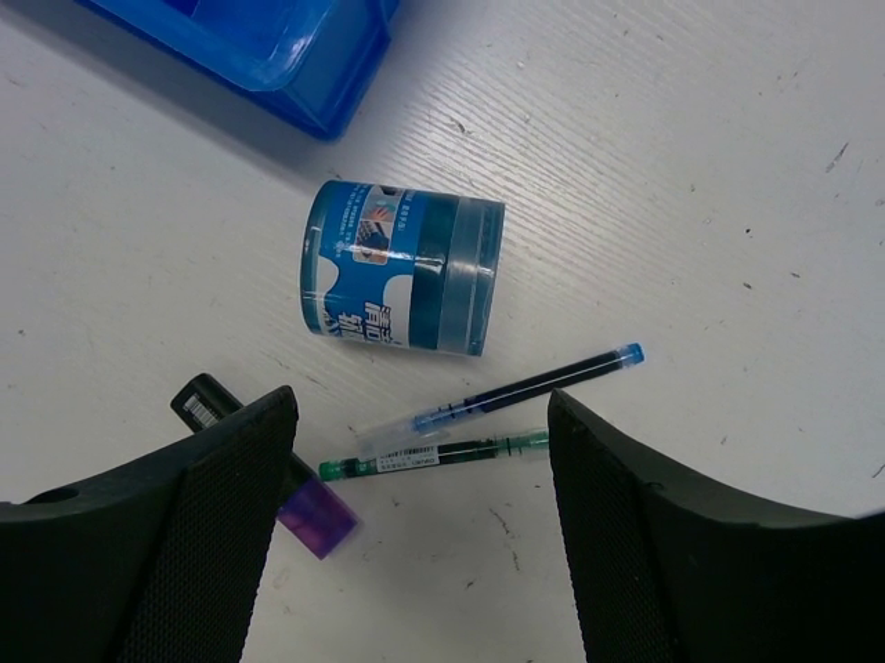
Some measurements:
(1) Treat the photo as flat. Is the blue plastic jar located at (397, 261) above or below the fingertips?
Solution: Above
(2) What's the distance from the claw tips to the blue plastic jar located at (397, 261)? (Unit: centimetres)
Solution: 6.2
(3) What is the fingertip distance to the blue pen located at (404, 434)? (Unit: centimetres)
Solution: 11.6
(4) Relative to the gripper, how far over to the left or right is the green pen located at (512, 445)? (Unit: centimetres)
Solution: 3.9 right
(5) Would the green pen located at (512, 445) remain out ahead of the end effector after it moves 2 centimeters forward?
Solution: Yes
